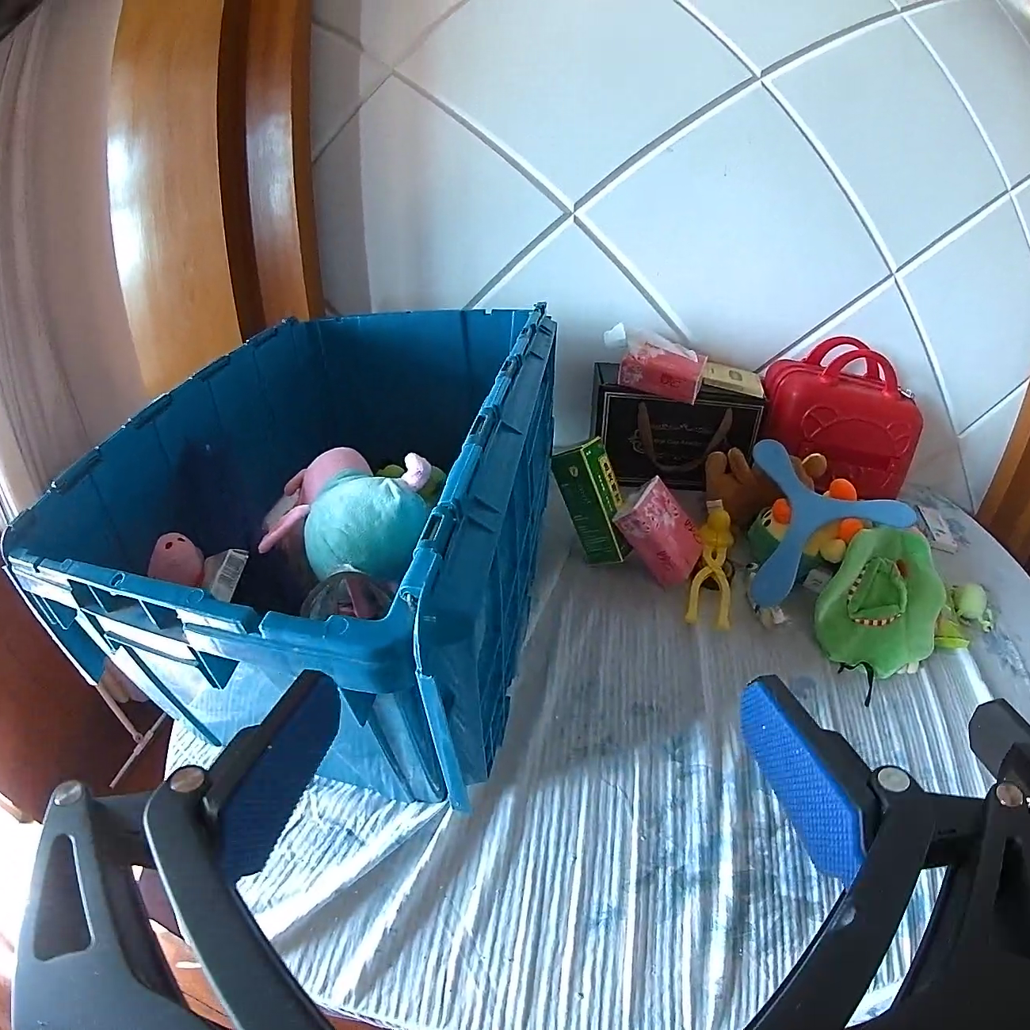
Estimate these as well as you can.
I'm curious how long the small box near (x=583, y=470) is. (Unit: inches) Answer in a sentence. The object referred to as the small box near (x=583, y=470) is roughly 6.3in long.
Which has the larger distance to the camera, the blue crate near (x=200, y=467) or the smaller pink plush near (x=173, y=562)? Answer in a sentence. Of the blue crate near (x=200, y=467) and the smaller pink plush near (x=173, y=562), the one farther from the camera is the blue crate.
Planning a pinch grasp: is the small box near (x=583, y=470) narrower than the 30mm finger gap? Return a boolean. False
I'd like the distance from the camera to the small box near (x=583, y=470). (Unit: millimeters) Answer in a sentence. Along the camera's viewing axis, the small box near (x=583, y=470) is 599mm out.
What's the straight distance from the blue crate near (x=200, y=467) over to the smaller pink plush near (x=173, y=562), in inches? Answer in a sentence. The distance of the blue crate near (x=200, y=467) from the smaller pink plush near (x=173, y=562) is about 6.5in.
